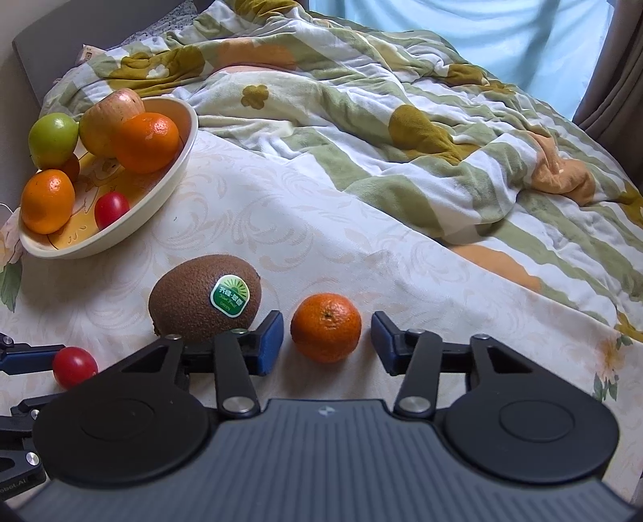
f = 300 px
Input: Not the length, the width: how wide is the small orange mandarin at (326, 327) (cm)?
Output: 3.4 cm.
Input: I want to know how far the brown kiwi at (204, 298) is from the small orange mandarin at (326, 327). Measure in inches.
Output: 2.3 in.
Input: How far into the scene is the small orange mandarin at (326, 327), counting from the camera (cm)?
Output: 13.5 cm.
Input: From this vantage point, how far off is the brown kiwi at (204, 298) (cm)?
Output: 12.9 cm.
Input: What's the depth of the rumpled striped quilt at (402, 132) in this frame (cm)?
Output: 50.6 cm.
